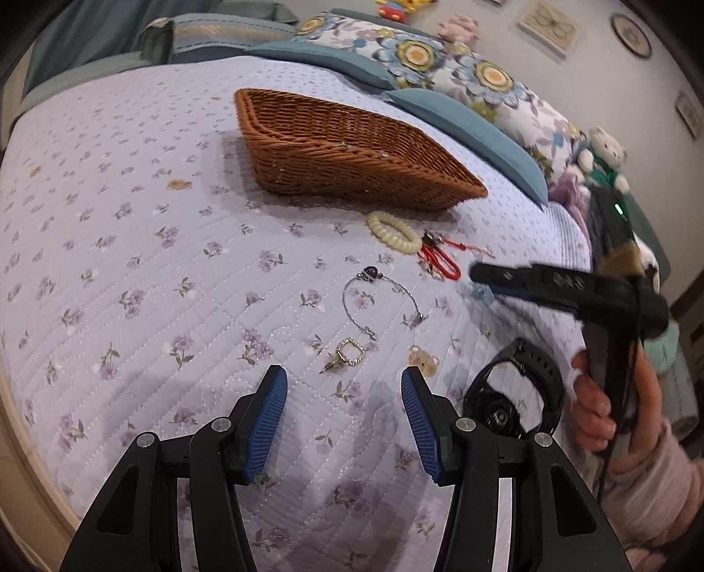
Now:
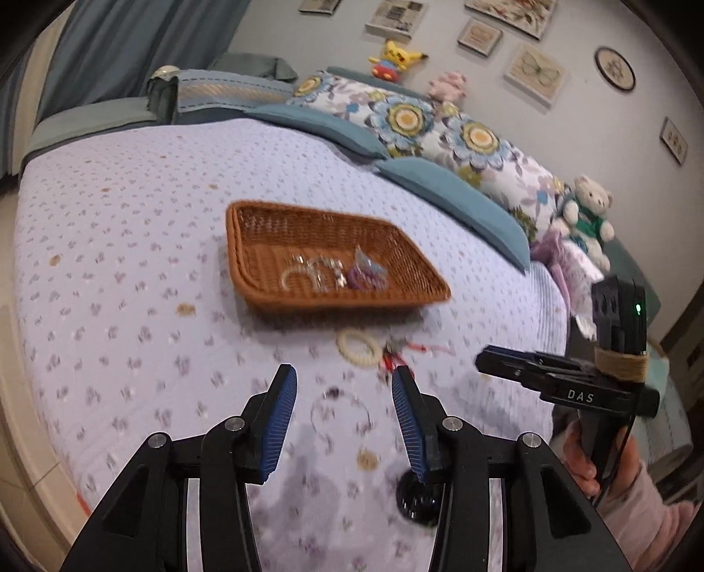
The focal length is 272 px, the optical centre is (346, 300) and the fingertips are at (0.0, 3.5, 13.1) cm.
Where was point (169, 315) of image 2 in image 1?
[159, 190]
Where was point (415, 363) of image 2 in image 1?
[456, 258]
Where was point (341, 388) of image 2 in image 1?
[379, 271]
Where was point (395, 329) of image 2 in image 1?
[429, 224]
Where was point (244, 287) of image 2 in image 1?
[257, 134]
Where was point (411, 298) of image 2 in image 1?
[449, 180]
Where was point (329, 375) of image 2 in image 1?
[362, 255]
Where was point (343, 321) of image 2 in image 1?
[371, 208]
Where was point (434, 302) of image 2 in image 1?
[469, 198]
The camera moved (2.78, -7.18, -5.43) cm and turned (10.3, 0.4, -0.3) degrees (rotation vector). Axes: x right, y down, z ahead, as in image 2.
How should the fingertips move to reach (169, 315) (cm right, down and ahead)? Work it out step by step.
Same point in image 1: (159, 190)
Lens distortion: too large to triangulate
Depth ≈ 23.1 cm
Right of the camera ≈ -17.7 cm
Down from the camera ≈ 1.5 cm
From the fingertips = (right, down, depth) - fingertips = (-17.7, 1.5, 23.1) - (0.0, 3.5, 13.1) = (-17.7, -2.0, 10.0) cm
Between the fingers? no
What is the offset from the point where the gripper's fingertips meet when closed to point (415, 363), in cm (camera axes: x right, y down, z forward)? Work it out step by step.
Same point in image 1: (456, 258)
Lens distortion: too large to triangulate
Depth ≈ 32.4 cm
Right of the camera ≈ 8.6 cm
Down from the camera ≈ 7.7 cm
From the fingertips = (right, down, depth) - fingertips = (8.6, 7.7, 32.4) - (0.0, 3.5, 13.1) = (8.6, 4.2, 19.3) cm
Between the fingers? no
